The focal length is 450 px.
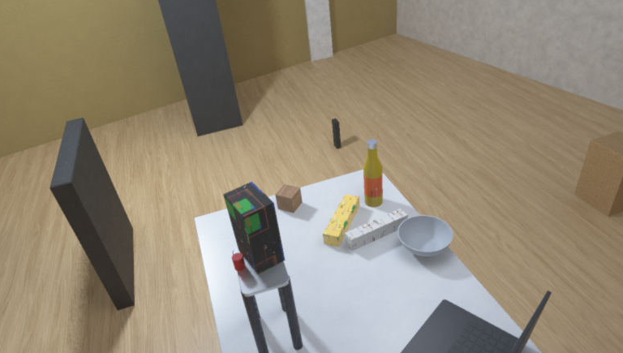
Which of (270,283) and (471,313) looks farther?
(471,313)

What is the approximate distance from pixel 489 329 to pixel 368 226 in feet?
1.415

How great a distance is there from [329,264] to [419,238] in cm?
27.9

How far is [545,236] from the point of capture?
226.0 centimetres

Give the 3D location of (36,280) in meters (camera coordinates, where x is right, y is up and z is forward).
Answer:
(-1.462, -0.554, 2.385)

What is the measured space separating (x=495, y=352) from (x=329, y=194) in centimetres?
73.2

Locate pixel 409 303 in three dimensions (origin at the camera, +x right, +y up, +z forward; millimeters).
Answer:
(249, -324, 1133)

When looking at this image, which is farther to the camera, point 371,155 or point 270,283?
point 371,155

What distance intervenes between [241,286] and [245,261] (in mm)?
72

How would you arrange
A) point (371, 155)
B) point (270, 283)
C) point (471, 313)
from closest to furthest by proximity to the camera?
point (270, 283)
point (471, 313)
point (371, 155)

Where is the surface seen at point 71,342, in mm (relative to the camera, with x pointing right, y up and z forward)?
(-1088, -756, 2029)

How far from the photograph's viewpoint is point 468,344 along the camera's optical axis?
1009 millimetres

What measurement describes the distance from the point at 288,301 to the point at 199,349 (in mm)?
1170

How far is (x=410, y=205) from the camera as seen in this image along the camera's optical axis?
1.448 meters

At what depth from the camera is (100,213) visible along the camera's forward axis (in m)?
2.027

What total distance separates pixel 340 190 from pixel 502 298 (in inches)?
39.22

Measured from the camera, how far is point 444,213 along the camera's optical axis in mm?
2485

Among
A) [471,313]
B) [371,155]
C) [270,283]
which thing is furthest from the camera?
[371,155]

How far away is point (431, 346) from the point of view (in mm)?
1016

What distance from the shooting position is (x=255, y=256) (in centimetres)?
91.8

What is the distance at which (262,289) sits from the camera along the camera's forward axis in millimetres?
914

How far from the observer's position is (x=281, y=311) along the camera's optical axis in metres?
1.156
